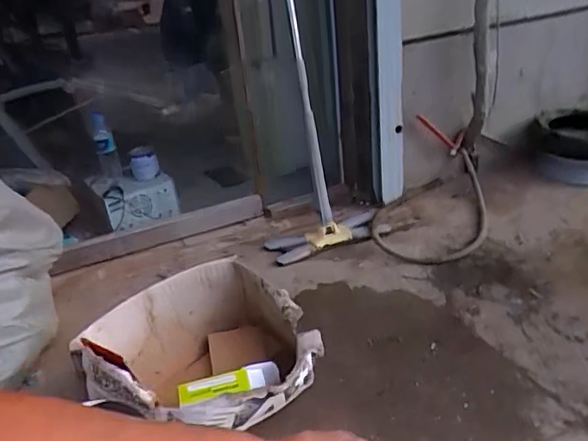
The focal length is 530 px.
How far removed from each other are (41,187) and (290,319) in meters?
0.950

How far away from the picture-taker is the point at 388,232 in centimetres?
145.3

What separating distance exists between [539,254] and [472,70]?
0.579 m

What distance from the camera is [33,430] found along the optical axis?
31.2cm

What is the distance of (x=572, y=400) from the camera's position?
0.932m

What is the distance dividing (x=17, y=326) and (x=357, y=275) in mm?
753

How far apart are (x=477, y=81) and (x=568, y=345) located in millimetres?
837

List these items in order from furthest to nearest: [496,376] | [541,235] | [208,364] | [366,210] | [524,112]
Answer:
[524,112]
[366,210]
[541,235]
[208,364]
[496,376]

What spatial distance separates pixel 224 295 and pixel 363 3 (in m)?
0.859

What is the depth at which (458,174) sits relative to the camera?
5.350 feet

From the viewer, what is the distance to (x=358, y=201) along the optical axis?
1.578 metres

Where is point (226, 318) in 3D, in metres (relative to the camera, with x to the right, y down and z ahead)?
(-0.138, 0.200, 1.090)

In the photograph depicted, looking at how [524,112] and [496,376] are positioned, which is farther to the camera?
[524,112]

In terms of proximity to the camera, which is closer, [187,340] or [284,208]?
[187,340]

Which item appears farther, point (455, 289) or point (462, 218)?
point (462, 218)

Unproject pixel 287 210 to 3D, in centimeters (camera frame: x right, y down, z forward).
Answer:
(-2.0, -2.9, 155.4)

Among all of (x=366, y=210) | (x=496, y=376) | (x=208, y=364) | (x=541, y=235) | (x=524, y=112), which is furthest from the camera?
(x=524, y=112)

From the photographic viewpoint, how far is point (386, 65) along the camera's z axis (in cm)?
147.4

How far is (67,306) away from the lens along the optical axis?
4.738 ft

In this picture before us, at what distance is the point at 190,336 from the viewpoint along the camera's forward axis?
109.1 centimetres

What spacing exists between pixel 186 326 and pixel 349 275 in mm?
428

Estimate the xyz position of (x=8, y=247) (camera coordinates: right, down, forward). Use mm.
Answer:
(-561, 53, 1035)

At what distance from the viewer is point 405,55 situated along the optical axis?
1.499m
